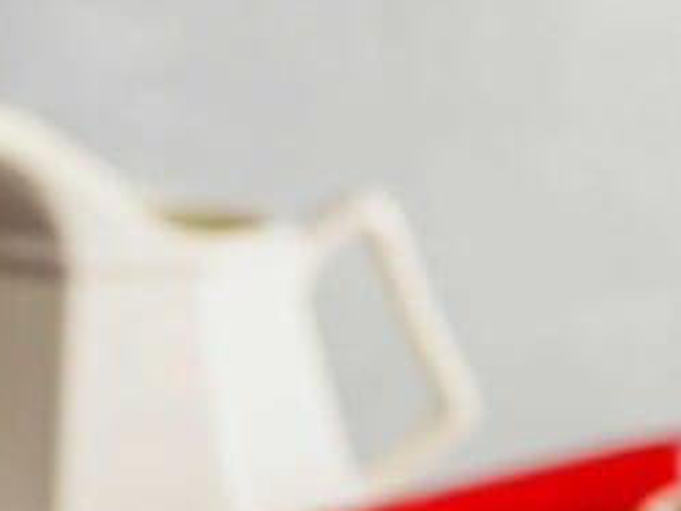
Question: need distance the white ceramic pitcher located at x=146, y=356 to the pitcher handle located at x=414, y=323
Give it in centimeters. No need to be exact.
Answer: around 8 centimeters

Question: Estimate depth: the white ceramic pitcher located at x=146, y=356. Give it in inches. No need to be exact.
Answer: around 33 inches

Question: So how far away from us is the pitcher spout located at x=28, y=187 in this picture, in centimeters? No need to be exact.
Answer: around 83 centimeters

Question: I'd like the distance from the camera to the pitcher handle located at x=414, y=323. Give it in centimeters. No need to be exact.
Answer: around 89 centimeters

